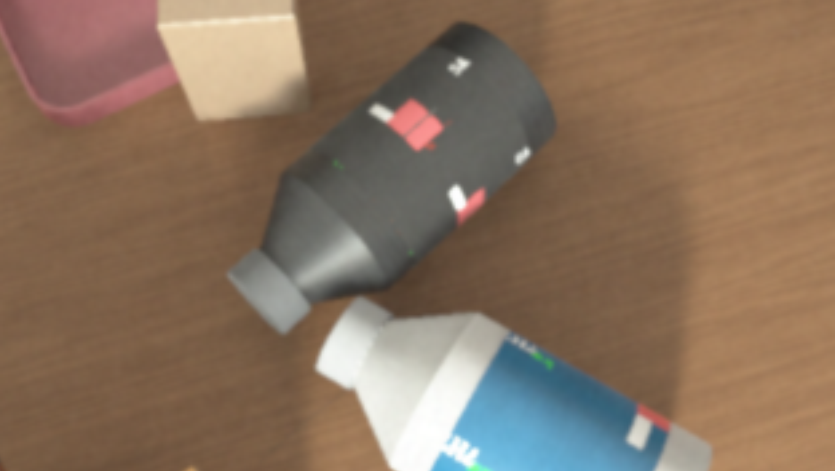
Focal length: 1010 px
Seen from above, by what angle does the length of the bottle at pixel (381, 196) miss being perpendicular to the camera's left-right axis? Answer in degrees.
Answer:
43 deg.
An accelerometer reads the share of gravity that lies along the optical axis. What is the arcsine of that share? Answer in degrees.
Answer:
71 deg.
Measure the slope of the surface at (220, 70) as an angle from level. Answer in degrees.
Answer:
90 deg.
